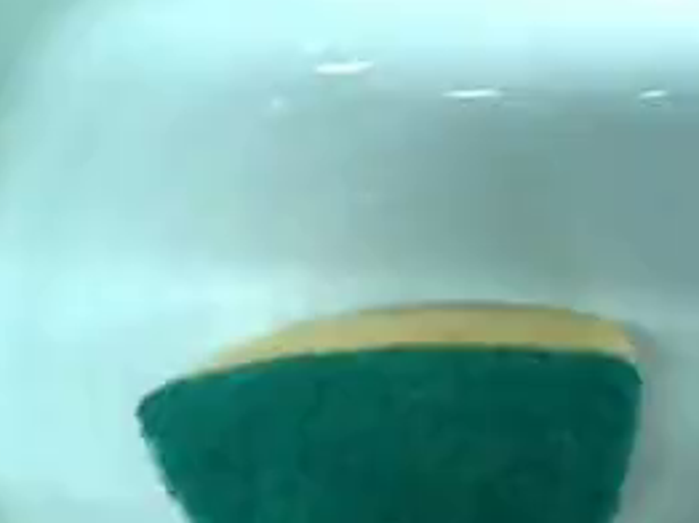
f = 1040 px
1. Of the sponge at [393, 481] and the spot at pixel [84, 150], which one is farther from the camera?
the spot at pixel [84, 150]
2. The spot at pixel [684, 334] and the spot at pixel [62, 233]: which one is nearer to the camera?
the spot at pixel [684, 334]
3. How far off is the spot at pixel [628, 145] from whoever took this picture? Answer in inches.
5.6 in
